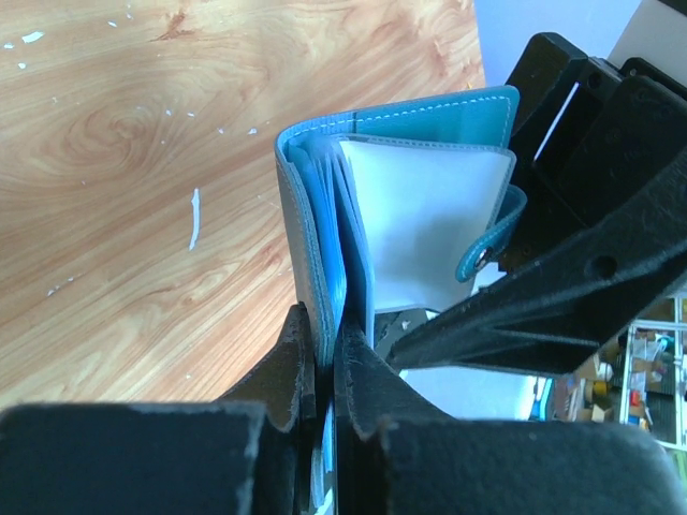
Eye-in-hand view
[request] How much distance separates the camera from the surface at (421,220)? Give it in inches.
[reply] about 6.7 inches
[request] Range to the blue leaves seen at (329,231)? Give it in inches.
[reply] about 4.6 inches
[request] distance from camera to the surface at (554,114)? Give it in inches.
[reply] about 7.0 inches
[request] Between the surface at (97,309) and the surface at (275,330), which is at greater depth?
[reply] the surface at (275,330)
[request] How far off is the surface at (268,69) from whoever took this picture? Give it in inches.
[reply] about 11.7 inches
[request] Measure the straight-line distance from the blue leaves seen at (329,231) to the surface at (275,330). Give it in inches.
[reply] about 8.0 inches
[request] Work out how far the surface at (425,146) is from the camera's viewpoint. Give it in inches.
[reply] about 6.0 inches
